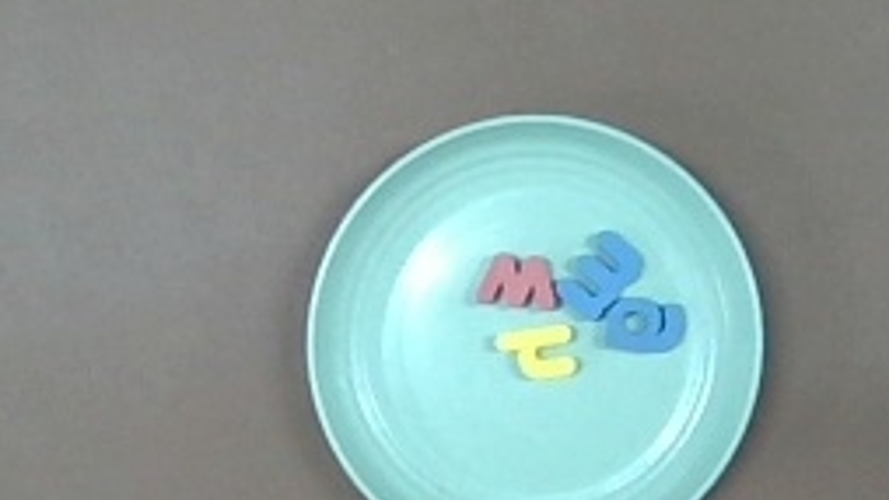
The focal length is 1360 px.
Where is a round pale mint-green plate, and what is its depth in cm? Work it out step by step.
Location: (502, 466)
Endpoints: (309, 342), (761, 342)
Size in pixels = 761 − 309 = 452 px
Real size ≈ 19.9 cm
Distance = focal length × real size / size in pixels = 1360 × 19.9 / 452 = 59.9 cm
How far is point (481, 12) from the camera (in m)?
0.603
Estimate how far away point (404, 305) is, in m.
0.614
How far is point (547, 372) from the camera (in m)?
0.614
